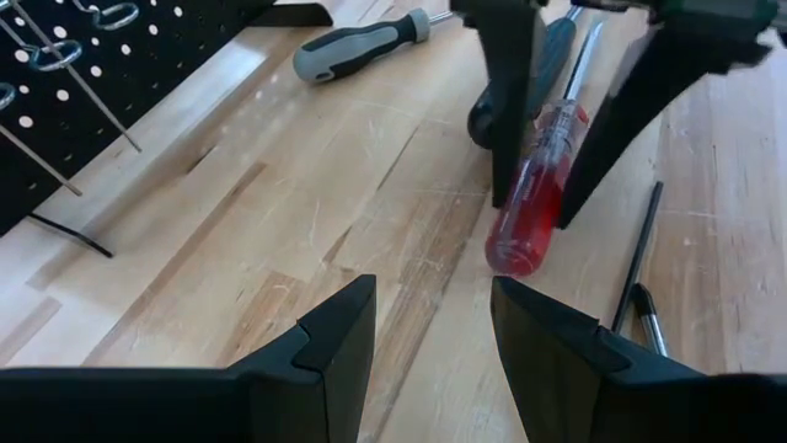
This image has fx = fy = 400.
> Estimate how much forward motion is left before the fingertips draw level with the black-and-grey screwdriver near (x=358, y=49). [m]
0.212 m.
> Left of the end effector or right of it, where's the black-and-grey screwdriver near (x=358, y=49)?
Left.
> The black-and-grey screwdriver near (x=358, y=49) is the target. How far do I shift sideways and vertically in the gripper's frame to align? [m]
0.038 m to the left, then 0.076 m up.
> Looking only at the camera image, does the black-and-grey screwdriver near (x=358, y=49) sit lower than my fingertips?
No.
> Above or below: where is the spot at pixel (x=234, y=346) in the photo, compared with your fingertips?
Below.
